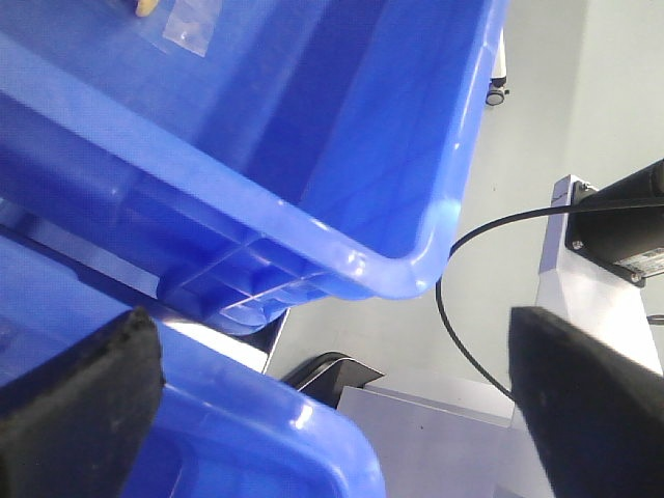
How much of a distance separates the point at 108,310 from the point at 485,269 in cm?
134.6

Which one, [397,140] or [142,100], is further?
[142,100]

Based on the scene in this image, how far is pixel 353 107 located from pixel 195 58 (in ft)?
0.392

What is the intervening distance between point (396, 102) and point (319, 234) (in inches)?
6.31

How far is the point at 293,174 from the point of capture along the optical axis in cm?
37.0

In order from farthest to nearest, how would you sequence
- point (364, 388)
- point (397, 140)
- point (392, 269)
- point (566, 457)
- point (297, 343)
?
point (297, 343)
point (364, 388)
point (397, 140)
point (392, 269)
point (566, 457)

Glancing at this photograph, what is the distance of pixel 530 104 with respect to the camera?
5.602 feet

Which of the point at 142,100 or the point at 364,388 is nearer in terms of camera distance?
the point at 142,100

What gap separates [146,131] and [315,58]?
0.937ft

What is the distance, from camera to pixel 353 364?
1076mm

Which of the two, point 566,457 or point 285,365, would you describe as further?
point 285,365

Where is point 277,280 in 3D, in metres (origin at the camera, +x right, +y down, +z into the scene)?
(-0.023, 0.023, 0.215)

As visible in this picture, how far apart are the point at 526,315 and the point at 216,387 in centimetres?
8.9

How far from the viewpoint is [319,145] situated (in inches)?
15.27

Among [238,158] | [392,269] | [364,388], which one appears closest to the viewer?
[392,269]

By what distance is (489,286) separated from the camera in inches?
54.28

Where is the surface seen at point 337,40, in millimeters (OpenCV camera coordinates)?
(4, -156, 431)

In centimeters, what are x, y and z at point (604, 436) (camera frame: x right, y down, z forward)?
(4.0, 3.1, 7.6)

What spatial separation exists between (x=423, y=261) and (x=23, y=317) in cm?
12.9

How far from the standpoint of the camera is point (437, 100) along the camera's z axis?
0.252 metres

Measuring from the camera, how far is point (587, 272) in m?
0.486

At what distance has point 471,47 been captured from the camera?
0.816 feet

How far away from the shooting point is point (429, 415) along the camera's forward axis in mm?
710
